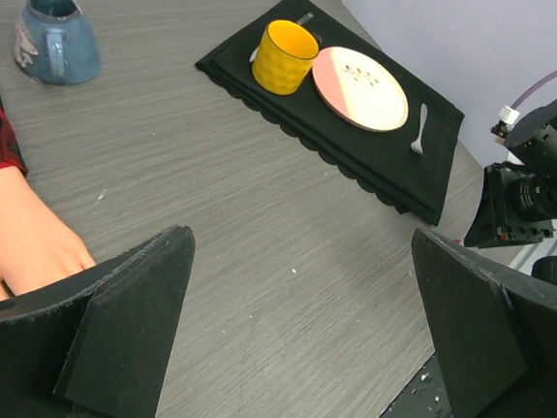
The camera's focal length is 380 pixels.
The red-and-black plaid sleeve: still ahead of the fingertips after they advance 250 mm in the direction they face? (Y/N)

N.

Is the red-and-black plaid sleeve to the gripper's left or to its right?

Left.

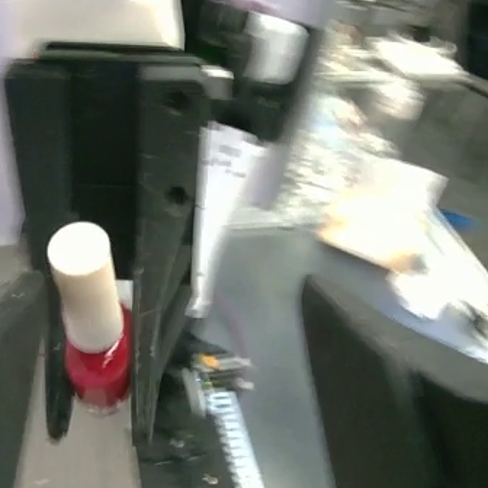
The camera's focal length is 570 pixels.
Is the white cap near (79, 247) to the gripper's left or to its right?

Left.

